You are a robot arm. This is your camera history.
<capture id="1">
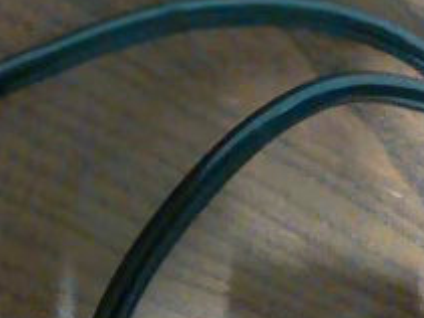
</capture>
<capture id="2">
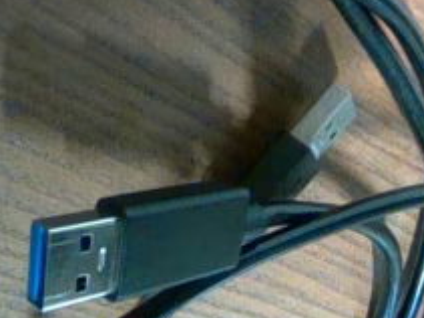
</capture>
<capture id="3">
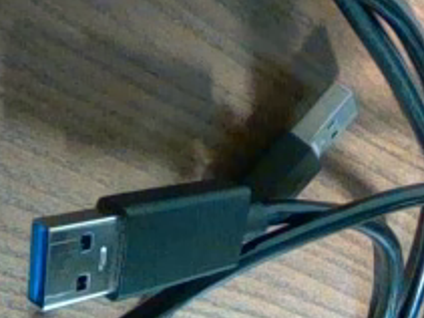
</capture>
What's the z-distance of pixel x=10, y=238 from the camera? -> Close to 4.2in.
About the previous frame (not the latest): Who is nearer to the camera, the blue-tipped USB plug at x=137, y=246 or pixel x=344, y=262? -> The nearer one is the blue-tipped USB plug at x=137, y=246.
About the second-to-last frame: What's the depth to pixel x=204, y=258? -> That's 4.1in.
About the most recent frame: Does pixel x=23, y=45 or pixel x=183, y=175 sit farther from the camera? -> The farther one is pixel x=183, y=175.
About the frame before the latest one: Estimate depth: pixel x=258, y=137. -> 5.3in, roughly.
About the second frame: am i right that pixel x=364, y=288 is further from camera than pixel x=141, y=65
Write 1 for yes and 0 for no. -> 1
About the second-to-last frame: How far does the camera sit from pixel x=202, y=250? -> I'd say 4.1in.
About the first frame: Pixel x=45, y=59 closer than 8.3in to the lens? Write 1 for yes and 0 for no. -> 1
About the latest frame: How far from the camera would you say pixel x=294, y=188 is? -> 5.1in or so.
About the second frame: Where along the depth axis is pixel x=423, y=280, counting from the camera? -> Estimated at 7.1in.
